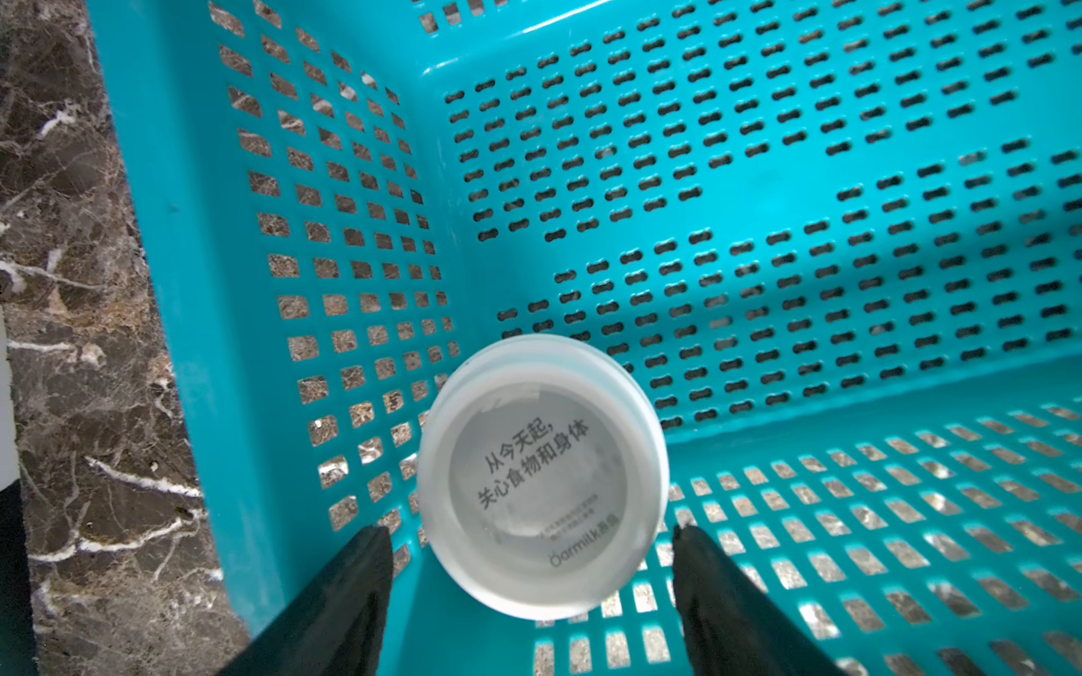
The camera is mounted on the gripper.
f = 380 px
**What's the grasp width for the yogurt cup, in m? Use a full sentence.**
The yogurt cup is roughly 0.068 m across.

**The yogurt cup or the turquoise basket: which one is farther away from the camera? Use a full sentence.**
Given the yogurt cup and the turquoise basket, the farther one from the lens is the turquoise basket.

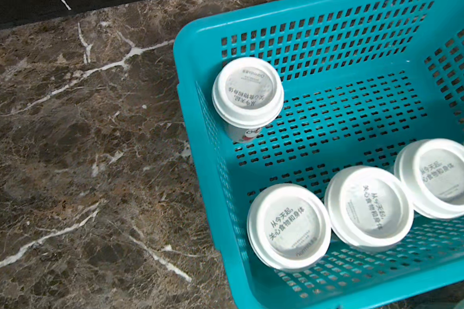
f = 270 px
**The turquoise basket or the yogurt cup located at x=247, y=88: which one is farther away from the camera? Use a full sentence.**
Given the turquoise basket and the yogurt cup located at x=247, y=88, the farther one from the lens is the turquoise basket.

